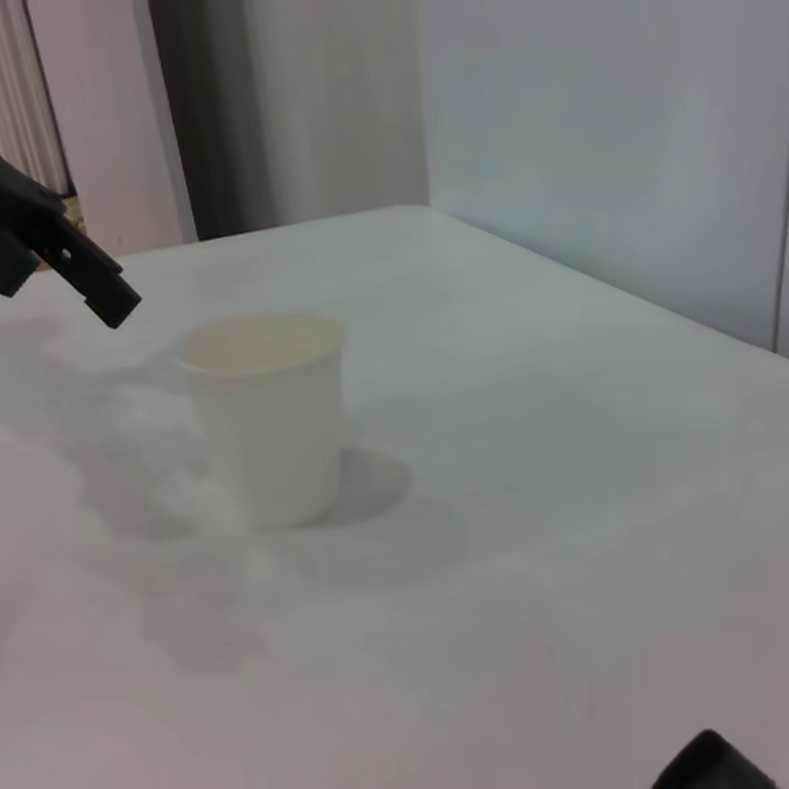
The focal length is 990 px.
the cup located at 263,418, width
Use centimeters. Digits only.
6.1
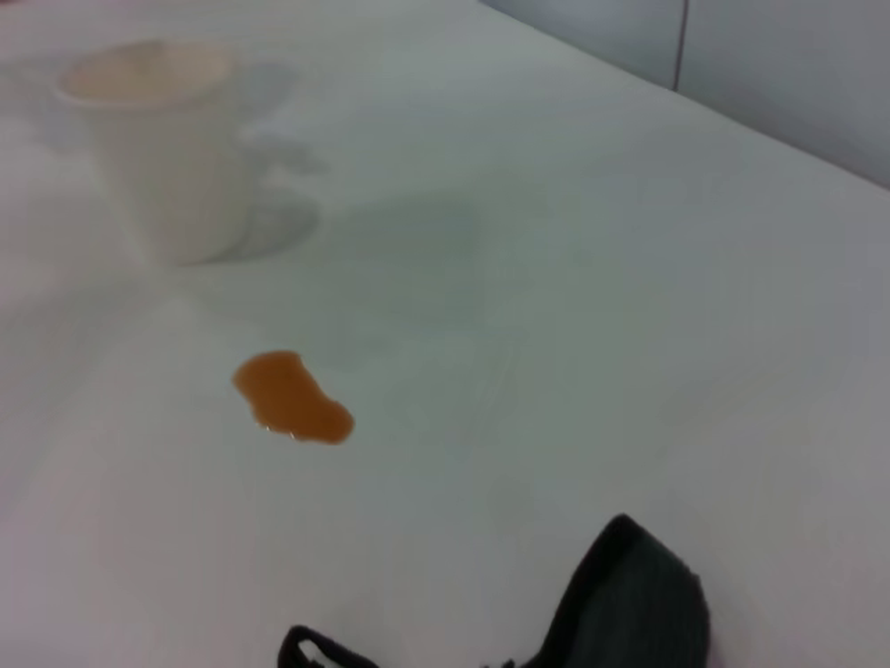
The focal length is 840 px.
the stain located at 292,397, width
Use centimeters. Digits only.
2.7
